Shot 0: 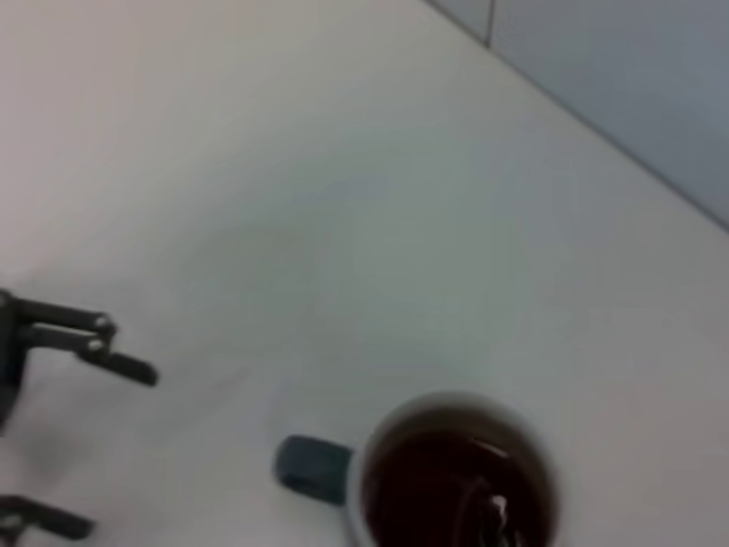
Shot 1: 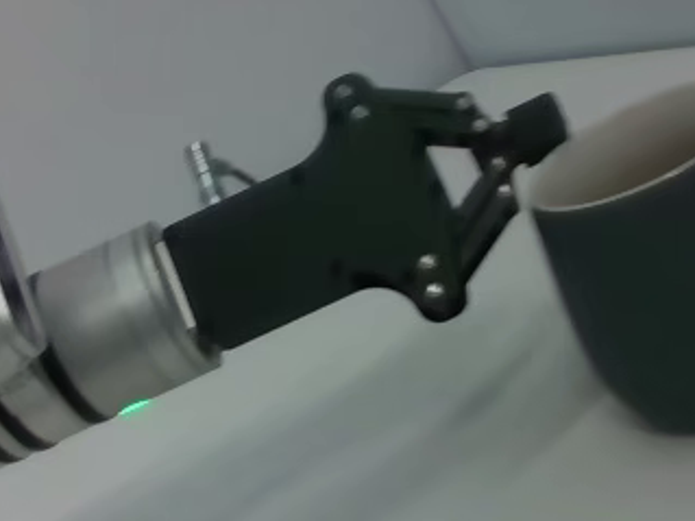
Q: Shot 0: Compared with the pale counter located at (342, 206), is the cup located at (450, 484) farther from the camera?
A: No.
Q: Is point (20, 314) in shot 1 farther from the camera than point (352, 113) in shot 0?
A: No.
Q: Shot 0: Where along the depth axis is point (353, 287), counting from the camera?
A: About 38.6 cm.
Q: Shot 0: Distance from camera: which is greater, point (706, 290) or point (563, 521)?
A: Point (706, 290).
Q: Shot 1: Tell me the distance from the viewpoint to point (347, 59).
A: About 91.9 cm.
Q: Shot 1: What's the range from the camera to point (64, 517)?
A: About 62.3 cm.
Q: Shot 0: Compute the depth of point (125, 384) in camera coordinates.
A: About 36.4 cm.
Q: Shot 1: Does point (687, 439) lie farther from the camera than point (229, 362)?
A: No.
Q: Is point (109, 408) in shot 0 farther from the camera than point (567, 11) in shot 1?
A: No.
